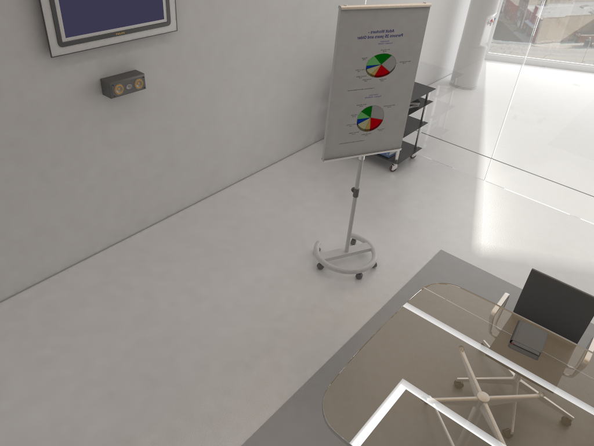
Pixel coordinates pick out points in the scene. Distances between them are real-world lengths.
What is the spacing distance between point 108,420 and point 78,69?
2282 mm

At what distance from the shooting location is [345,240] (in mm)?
4680

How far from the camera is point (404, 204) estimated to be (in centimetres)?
524

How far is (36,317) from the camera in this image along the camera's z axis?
3.68 meters

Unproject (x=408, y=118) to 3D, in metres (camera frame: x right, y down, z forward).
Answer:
(1.27, -1.19, 5.87)

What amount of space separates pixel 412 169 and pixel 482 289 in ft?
6.48

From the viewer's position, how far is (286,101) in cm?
545

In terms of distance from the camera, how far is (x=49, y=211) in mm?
3773

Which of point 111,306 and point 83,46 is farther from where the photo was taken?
point 111,306

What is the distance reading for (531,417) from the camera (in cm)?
244

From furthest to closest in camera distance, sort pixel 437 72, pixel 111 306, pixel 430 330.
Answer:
pixel 437 72 → pixel 111 306 → pixel 430 330

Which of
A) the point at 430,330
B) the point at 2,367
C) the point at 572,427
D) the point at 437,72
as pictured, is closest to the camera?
the point at 572,427

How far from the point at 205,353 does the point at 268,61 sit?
9.38ft

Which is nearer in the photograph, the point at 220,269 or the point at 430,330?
the point at 430,330

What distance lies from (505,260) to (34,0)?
4114mm

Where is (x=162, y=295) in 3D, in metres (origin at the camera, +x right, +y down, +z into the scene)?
(-1.03, 0.55, 3.95)

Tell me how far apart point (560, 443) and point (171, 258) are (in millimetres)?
3066

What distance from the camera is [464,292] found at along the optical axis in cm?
313

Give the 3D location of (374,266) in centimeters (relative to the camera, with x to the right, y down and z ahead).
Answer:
(66, 37, 436)

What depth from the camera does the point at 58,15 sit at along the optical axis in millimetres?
3180

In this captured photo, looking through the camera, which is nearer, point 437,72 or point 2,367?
point 2,367

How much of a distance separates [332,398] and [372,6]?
230 cm

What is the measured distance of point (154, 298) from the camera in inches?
154
